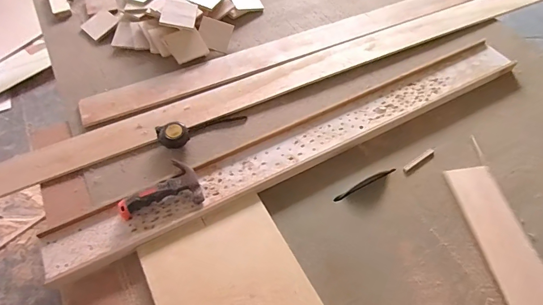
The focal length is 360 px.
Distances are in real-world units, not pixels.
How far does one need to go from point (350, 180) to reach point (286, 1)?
65.1 centimetres

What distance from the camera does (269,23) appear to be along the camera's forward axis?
3.462 feet

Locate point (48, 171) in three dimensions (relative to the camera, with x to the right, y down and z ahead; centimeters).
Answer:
(-47.4, 3.9, 76.8)

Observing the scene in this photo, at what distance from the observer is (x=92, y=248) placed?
66.4 centimetres

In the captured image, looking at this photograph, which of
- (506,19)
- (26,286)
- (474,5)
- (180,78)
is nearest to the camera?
(180,78)

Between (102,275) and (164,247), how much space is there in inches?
4.54

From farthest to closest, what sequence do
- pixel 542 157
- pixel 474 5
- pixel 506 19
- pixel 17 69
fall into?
pixel 506 19
pixel 17 69
pixel 474 5
pixel 542 157

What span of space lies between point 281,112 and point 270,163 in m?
0.149

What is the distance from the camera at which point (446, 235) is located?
69.3 cm

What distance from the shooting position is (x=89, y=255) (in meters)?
0.657

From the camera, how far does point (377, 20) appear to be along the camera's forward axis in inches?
41.24

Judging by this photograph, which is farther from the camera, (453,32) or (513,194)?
(453,32)

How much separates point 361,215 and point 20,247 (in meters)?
1.425

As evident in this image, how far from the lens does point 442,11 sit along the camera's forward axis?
3.468 feet

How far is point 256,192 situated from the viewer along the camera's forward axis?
73.9 cm

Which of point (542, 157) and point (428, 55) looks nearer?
point (542, 157)

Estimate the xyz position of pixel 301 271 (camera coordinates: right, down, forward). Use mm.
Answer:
(53, 210, 639)

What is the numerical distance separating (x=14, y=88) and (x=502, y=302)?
2.244m

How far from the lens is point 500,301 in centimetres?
62.0

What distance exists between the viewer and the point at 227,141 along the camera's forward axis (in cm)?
81.4

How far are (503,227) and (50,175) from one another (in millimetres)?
914

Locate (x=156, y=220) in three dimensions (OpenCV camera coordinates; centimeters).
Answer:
(-22.3, 13.1, 69.9)
